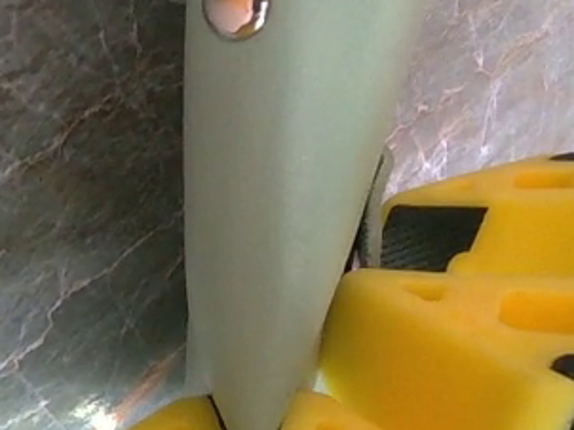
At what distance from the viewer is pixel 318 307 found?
88mm

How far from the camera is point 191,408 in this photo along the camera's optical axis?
0.088 meters

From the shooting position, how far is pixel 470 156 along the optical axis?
207mm

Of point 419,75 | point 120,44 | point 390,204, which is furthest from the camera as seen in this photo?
point 419,75

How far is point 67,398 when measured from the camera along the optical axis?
12.5 centimetres

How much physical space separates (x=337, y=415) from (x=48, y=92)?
0.183 ft

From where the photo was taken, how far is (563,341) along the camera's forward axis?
0.081 meters

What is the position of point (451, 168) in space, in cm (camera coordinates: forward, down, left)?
(20.1, -1.3, -4.3)

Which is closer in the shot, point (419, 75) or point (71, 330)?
point (71, 330)

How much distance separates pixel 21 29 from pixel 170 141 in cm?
3.3

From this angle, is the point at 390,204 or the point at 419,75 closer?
the point at 390,204

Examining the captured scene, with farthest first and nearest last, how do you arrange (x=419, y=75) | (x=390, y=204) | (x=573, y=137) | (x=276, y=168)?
(x=573, y=137)
(x=419, y=75)
(x=390, y=204)
(x=276, y=168)

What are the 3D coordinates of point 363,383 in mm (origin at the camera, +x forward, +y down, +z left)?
(97, 21, -10)

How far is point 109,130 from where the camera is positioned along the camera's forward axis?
0.358 feet

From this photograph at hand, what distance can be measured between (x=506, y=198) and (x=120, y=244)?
2.47 inches

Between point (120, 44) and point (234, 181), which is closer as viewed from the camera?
point (234, 181)

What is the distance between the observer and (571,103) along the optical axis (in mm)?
250

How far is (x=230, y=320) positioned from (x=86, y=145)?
3.9 cm

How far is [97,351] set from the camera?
126 millimetres

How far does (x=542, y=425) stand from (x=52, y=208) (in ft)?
0.229

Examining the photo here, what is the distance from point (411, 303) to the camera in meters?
0.092

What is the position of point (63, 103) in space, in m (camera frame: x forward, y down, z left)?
(0.101, -0.015, 0.031)

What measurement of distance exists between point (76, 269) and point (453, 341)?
0.060m
